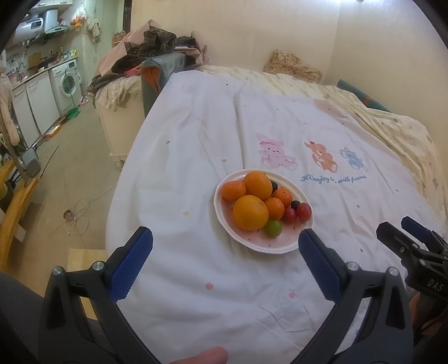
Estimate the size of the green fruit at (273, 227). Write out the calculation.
Physical size ≈ 3.2 cm
Opposite edges: (273, 219), (273, 238)
Size in the image = 238 - 219 = 19 px
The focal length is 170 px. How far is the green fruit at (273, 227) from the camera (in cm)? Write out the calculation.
Depth = focal length * physical size / size in the image = 170 * 3.2 / 19 = 28.6 cm
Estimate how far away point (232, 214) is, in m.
0.281
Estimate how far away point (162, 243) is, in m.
0.229
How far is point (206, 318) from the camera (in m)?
0.169
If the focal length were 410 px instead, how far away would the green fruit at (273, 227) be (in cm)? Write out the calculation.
Depth = focal length * physical size / size in the image = 410 * 3.2 / 19 = 69.1 cm
